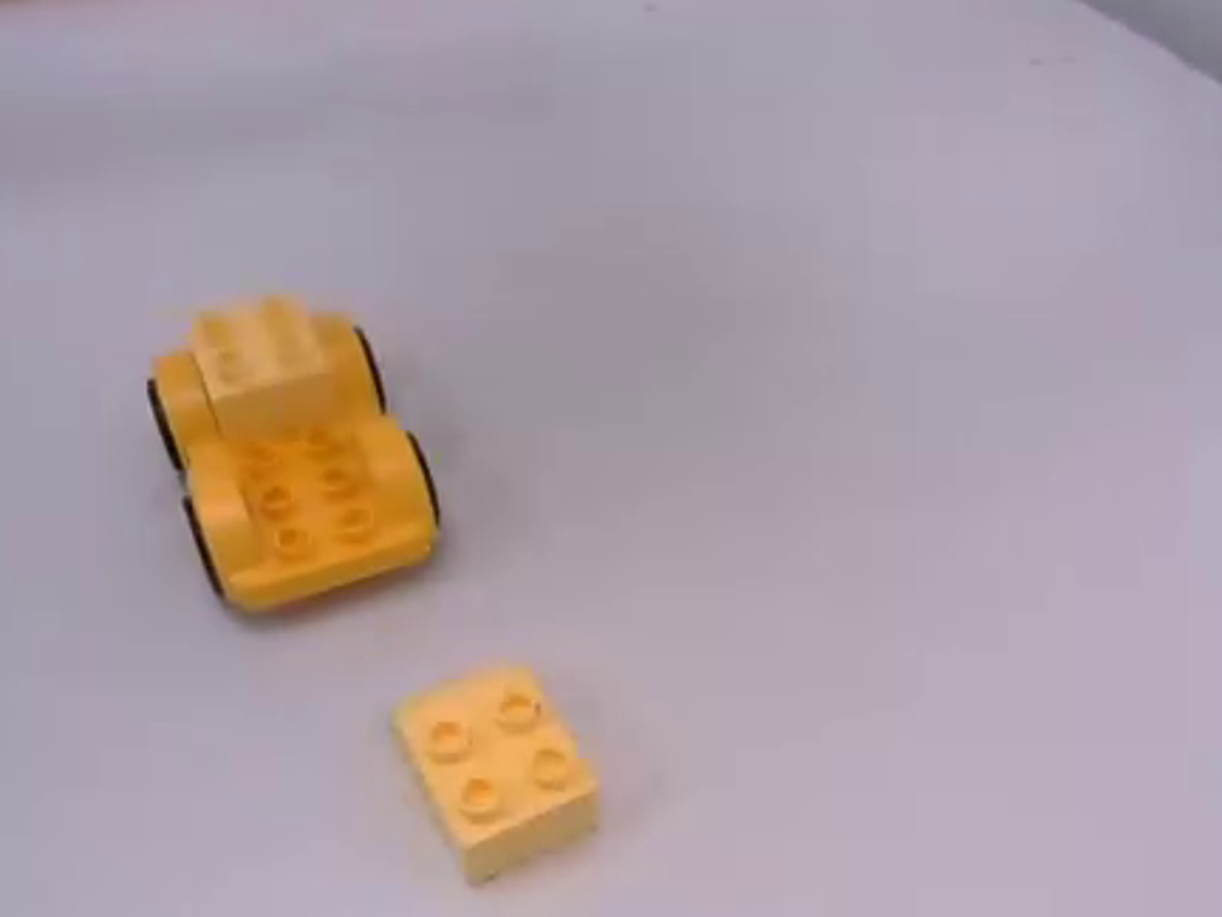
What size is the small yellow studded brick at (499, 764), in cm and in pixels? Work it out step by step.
Real size ≈ 4.2 cm
Edges: (458, 679), (541, 849)
Apparent size = √((541 − 458)² + (849 − 679)²) = 189 px
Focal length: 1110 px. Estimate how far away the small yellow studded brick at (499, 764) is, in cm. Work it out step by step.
Depth = focal length × real size ÷ apparent size = 1110 × 4.2 ÷ 189 = 24.7 cm
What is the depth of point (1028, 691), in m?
0.279
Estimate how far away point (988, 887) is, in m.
0.247
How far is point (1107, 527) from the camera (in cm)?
31.3
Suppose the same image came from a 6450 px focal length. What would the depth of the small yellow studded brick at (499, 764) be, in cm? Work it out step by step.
Depth = focal length × real size ÷ apparent size = 6450 × 4.2 ÷ 189 = 143.3 cm
